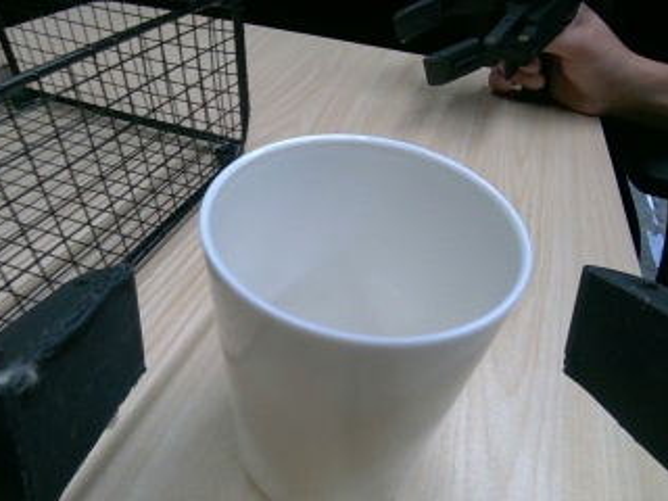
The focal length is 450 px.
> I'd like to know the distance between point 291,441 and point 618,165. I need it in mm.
About 417 mm.
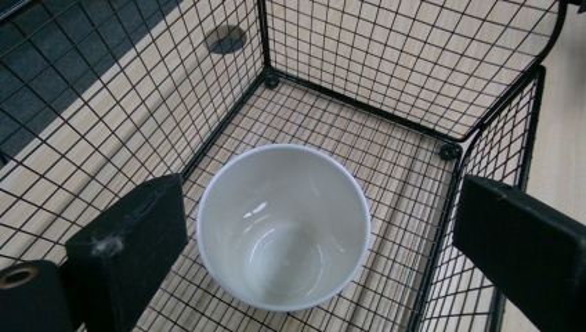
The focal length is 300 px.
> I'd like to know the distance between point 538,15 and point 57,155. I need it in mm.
About 547 mm.
